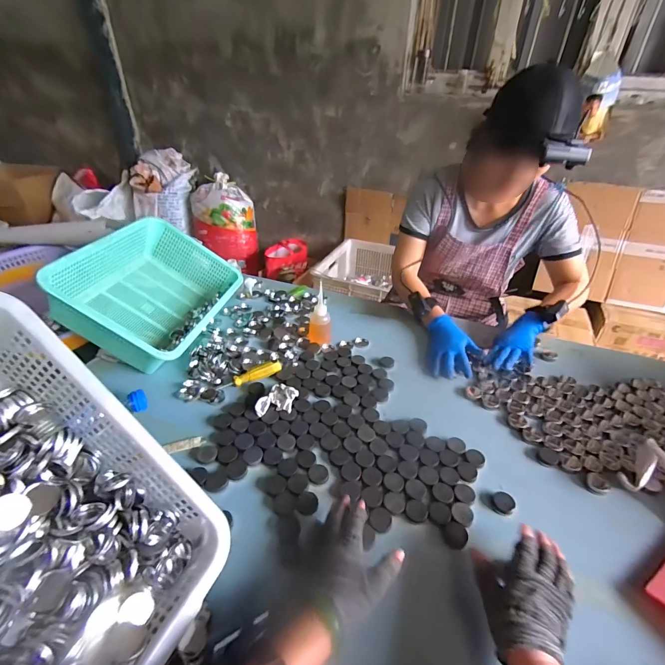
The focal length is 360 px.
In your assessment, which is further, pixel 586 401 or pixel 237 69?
pixel 237 69

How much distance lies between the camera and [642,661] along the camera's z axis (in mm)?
415

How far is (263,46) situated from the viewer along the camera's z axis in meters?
1.79

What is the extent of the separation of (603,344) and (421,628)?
5.507ft

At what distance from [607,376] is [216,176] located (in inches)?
85.08

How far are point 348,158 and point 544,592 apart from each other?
80.43 inches

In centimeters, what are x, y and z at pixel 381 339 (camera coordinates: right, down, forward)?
(12.5, 1.8, 91.9)

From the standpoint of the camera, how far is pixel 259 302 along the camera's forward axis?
1.04 m

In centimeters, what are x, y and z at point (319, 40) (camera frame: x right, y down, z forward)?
(-6.3, -139.4, 172.6)

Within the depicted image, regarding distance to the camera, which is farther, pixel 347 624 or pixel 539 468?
pixel 539 468

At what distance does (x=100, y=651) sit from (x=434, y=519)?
0.43 metres

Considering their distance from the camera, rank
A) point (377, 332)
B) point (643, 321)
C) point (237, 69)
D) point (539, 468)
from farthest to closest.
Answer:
point (237, 69)
point (643, 321)
point (377, 332)
point (539, 468)

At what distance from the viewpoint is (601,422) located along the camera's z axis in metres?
0.70

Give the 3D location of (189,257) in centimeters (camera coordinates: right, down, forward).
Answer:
(-39.8, -20.8, 100.8)

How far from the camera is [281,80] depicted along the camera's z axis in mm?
1878

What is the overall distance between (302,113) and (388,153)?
0.51m

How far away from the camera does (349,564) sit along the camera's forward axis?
0.44 m

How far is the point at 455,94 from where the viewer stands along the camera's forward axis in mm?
1719

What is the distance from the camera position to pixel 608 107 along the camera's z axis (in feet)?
4.61

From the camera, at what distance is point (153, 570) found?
1.451 ft

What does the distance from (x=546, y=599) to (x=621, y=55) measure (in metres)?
2.08

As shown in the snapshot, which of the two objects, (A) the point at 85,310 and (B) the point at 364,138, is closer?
(A) the point at 85,310

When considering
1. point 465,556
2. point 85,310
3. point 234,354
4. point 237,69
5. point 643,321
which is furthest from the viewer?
point 237,69
